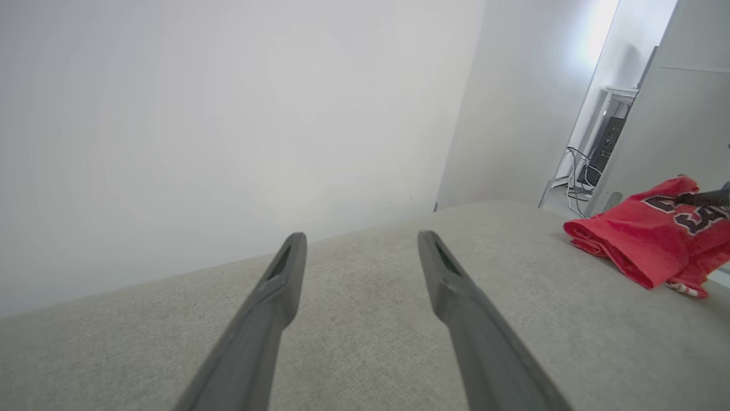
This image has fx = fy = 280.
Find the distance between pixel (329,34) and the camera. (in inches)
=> 16.5
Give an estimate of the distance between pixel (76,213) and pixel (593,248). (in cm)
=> 66.9
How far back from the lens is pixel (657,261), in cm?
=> 34.6
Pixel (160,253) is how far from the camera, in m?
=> 0.398
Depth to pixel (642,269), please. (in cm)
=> 33.4
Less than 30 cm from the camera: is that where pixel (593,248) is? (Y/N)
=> N
